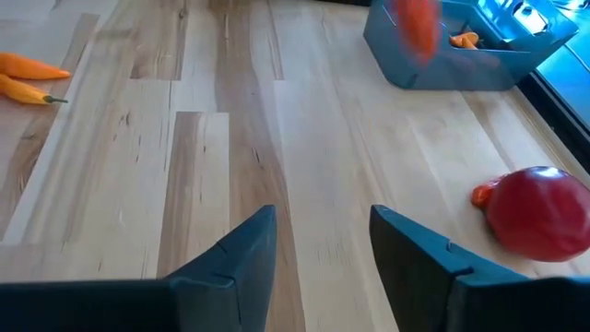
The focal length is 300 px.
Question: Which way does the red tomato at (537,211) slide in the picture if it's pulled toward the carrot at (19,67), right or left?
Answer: Left.

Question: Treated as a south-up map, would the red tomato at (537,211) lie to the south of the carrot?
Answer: No.

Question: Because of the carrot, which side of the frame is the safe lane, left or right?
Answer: Right.

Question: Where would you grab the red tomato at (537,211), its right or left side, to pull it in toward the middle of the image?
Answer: Left.

